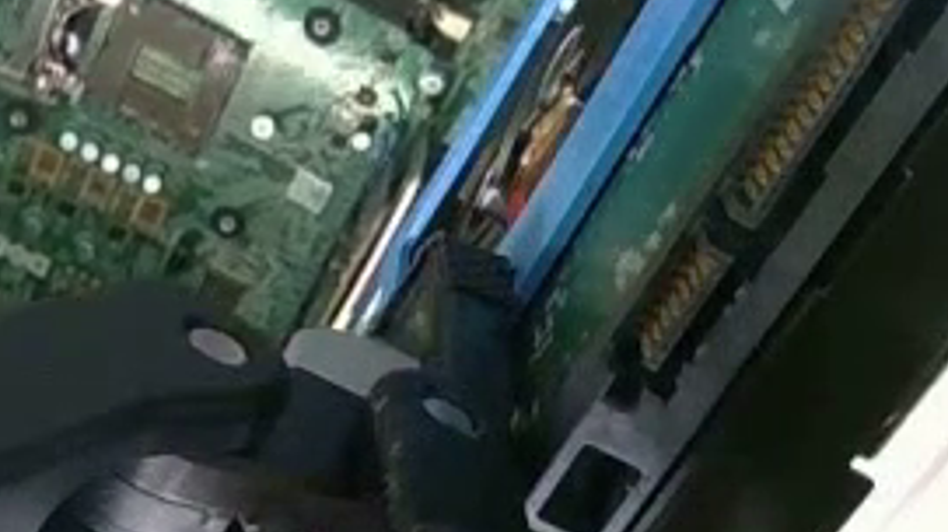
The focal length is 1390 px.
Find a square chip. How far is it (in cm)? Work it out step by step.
Pixel: (169, 68)
Edges: (105, 39), (224, 99)
Size in pixels = sqrt((224 - 105)^2 + (99 - 39)^2) = 133 px
True size ≈ 4.1 cm
Distance from the camera = focal length * true size / size in pixels = 1390 * 4.1 / 133 = 42.8 cm
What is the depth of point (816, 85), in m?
0.117
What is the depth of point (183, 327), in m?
0.110
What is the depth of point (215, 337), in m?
0.110
